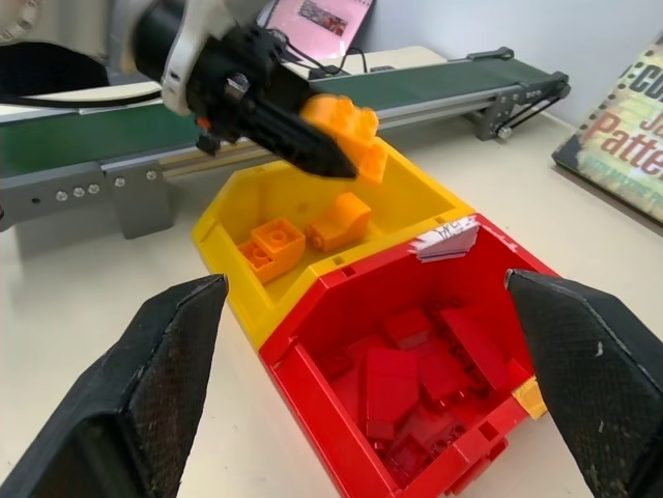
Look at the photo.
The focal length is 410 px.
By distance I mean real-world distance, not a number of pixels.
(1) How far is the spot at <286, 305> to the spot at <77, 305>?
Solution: 17.1 cm
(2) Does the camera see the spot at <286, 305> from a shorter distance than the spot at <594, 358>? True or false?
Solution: false
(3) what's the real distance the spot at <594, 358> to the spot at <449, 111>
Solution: 49.1 cm
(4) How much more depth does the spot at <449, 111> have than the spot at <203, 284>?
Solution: 41.7 cm
